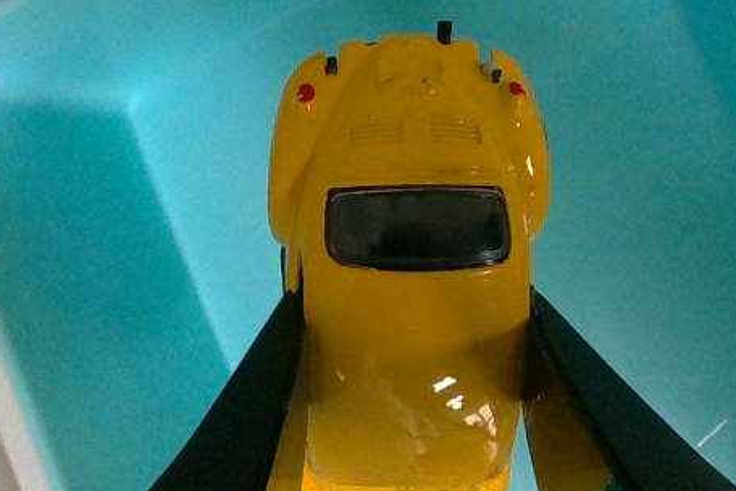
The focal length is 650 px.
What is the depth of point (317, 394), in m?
0.09
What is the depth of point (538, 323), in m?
0.09
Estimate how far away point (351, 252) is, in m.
0.09
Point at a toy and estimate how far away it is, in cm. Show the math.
Position in the image: (410, 301)
Edge pixels: (287, 277), (530, 279)
Apparent size = √((530 − 287)² + (279 − 277)²) = 243 px
True size ≈ 3.4 cm
Depth = focal length × true size ÷ apparent size = 650 × 3.4 ÷ 243 = 9.1 cm
